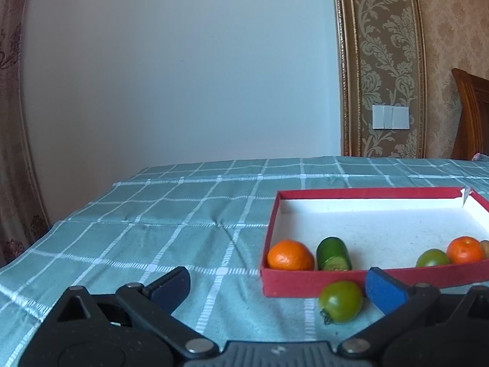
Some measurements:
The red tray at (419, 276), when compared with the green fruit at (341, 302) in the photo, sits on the right.
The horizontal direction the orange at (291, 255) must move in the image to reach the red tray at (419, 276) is right.
